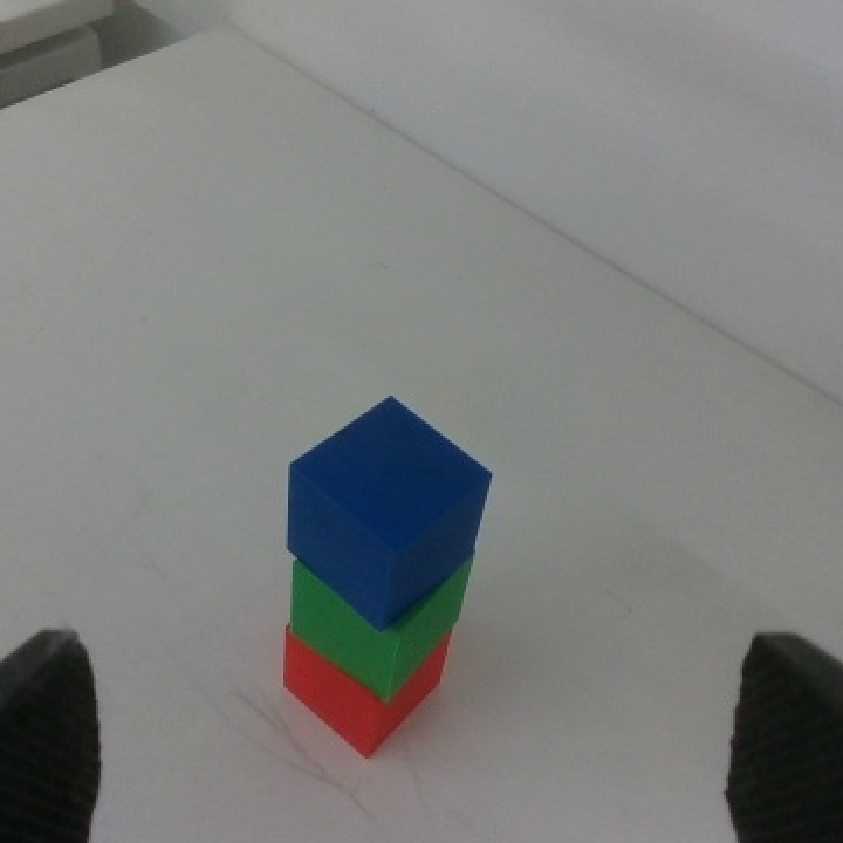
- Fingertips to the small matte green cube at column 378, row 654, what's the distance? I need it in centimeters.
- 26.9 centimeters
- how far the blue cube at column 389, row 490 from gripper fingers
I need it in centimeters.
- 22.7 centimeters
